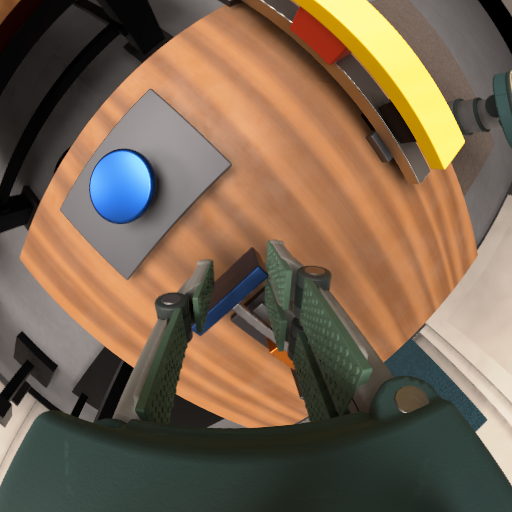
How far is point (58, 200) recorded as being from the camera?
207mm

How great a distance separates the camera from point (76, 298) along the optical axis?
0.25 metres

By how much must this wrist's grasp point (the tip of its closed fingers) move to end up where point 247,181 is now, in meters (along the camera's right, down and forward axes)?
(0.003, -0.102, 0.058)

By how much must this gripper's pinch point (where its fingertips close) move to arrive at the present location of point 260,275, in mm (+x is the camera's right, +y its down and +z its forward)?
(16, -6, 15)

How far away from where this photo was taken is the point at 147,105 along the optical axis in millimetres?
182

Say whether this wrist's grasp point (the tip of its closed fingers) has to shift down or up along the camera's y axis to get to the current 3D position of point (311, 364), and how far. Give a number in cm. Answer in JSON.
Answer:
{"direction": "down", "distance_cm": 3.0}

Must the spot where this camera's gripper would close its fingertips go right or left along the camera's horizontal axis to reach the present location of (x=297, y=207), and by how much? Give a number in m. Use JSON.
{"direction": "right", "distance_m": 0.059}

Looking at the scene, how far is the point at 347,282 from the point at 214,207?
0.638 ft

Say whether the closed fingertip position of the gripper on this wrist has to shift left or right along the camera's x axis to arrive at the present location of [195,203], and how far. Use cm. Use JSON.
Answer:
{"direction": "left", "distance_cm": 5.3}

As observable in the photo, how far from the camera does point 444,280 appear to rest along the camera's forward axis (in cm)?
31.4

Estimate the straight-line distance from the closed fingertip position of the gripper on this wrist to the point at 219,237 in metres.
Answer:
0.09

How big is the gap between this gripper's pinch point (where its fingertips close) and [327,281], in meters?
0.08

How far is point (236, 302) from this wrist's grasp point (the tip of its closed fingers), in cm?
2.8

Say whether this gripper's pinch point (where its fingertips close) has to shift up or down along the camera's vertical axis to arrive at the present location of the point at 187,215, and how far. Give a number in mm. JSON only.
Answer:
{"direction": "up", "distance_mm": 67}

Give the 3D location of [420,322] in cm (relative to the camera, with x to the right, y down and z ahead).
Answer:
(31.0, 12.5, 33.7)

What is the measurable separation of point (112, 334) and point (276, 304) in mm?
266

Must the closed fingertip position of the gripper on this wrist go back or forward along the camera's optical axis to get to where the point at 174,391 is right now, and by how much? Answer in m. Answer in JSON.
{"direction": "back", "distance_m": 0.088}

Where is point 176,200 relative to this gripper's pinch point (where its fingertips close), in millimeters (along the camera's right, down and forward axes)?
(-69, -80, 44)

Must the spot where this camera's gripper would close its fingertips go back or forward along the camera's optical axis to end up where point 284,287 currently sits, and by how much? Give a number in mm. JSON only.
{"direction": "back", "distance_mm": 45}

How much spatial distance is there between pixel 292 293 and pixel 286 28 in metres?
0.27
